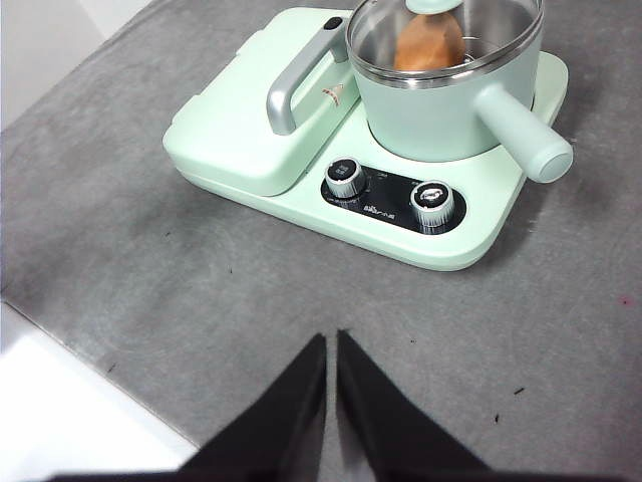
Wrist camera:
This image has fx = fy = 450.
Q1. Between the table at (202, 292) and point (72, 73), what's closest to the camera? Answer in a sentence.
A1. The table at (202, 292) and point (72, 73) differ in depth, and the closer of them is the table at (202, 292).

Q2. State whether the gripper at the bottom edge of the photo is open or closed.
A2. The gripper looks nearly closed, with only a narrow gap between its two dark, blurry fingers.

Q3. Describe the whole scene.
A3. A pale green cooking appliance with two control knobs sits on a dark grey surface. A matching pot with a handle and a see-through lid rests on its right side, with something orange-brown visible inside, and a raised section with a silver handle is on the left. Dark, blurry gripper fingers reach in from the bottom edge.

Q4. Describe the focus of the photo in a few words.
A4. Mostly sharp, with a blurry foreground gripper.

